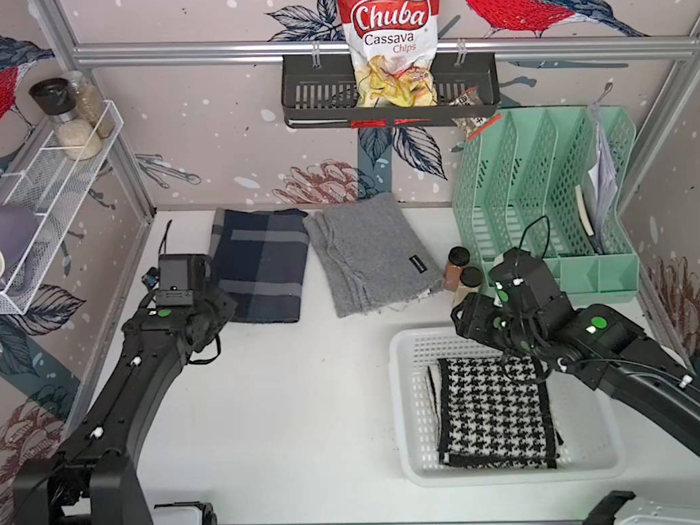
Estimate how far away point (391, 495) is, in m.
0.812
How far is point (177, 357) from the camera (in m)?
0.581
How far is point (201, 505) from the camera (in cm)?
66.6
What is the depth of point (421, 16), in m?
0.831
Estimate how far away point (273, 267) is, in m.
1.100
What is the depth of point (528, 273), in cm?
56.6
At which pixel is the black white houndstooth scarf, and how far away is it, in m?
(495, 411), 0.832 m
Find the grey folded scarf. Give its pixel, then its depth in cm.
(369, 254), 108.8 cm
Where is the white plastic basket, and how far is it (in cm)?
(585, 457), 82.7 cm
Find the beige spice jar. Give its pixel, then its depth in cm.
(469, 281), 97.0 cm
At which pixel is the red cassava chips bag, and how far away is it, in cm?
(390, 17), 81.8 cm
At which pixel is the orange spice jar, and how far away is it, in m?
(458, 258), 1.007 m
